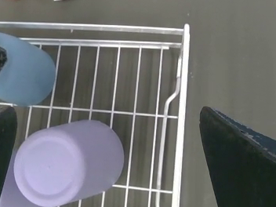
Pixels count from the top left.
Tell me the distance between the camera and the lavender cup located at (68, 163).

24.0 cm.

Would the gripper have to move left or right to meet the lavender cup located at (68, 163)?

Left.

